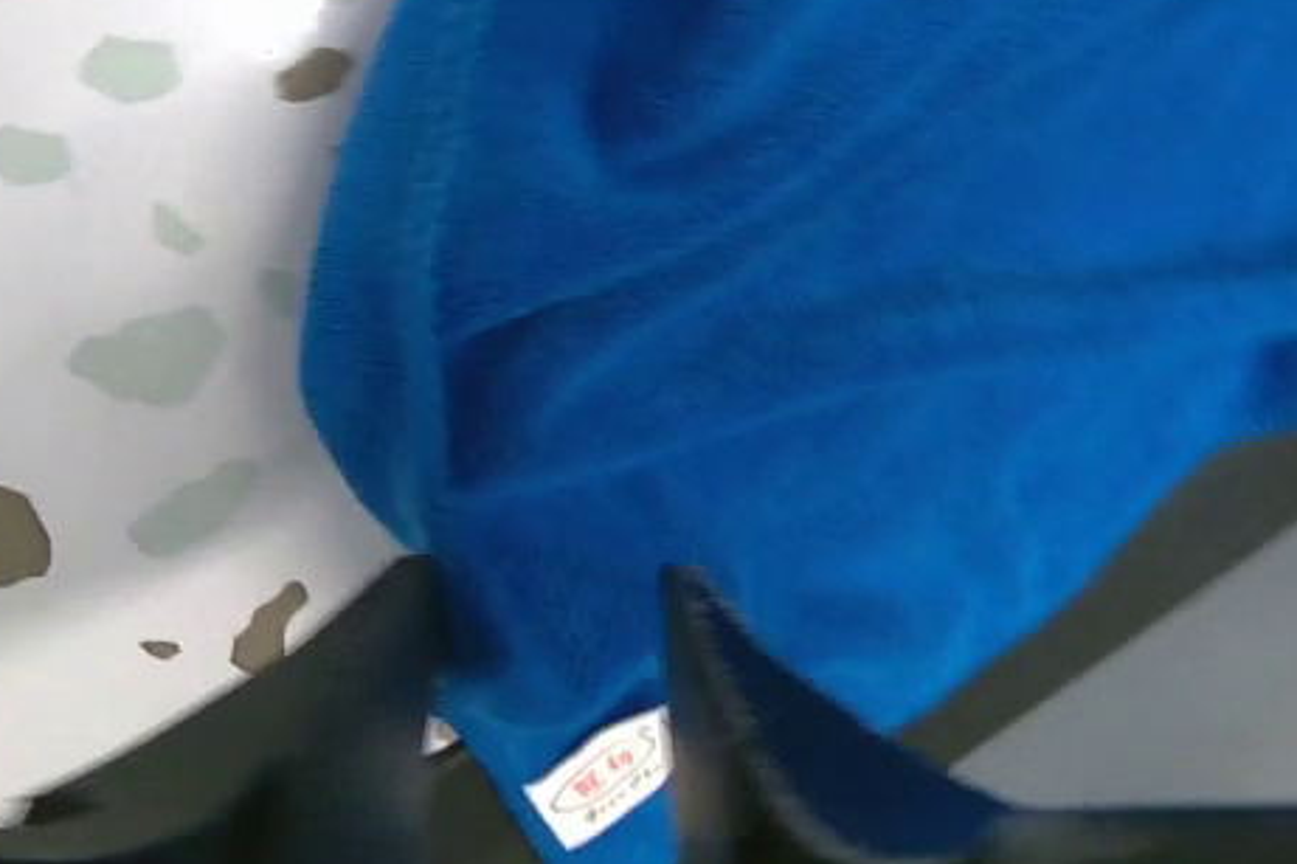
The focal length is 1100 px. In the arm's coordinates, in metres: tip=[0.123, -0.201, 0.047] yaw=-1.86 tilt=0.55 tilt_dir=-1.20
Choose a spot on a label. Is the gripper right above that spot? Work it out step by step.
Label: pixel (617, 766)
Going straight down, the gripper lands at: (474, 474)
Offset right in the picture ≈ 0.029 m
Offset up in the picture ≈ -0.082 m
Picture right, in the arm's axes = (cos(yaw), sin(yaw)) = (cos(-1.86), sin(-1.86)) = (-0.285, -0.958)
Picture up, in the arm's axes = (-sin(yaw), cos(yaw)) = (0.958, -0.285)
Move = offset right × picture right + offset up × picture up = 0.029 × (-0.285, -0.958) + (-0.082) × (0.958, -0.285) = (-0.087, -0.004) m
New position = tip + move = (0.123, -0.201) + (-0.087, -0.004) = (0.036, -0.205) m
Length of the move = √((-0.087)² + (-0.004)²) = 0.087 m
Lined up (within 0.02 m)? 0.087 ≥ 0.02, so no
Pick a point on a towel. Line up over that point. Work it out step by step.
Towel: pixel (884, 153)
Going straight down, the gripper lands at: (474, 474)
Offset right in the picture ≈ 0.077 m
Offset up in the picture ≈ 0.040 m
Picture right, in the arm's axes = (cos(yaw), sin(yaw)) = (cos(-1.86), sin(-1.86)) = (-0.285, -0.958)
Picture up, in the arm's axes = (-sin(yaw), cos(yaw)) = (0.958, -0.285)
Move = offset right × picture right + offset up × picture up = 0.077 × (-0.285, -0.958) + 0.040 × (0.958, -0.285) = (0.016, -0.085) m
New position = tip + move = (0.123, -0.201) + (0.016, -0.085) = (0.139, -0.286) m
Length of the move = √(0.016² + (-0.085)²) = 0.086 m
Lined up before moving (within 0.02 m)? 0.086 ≥ 0.02, so no
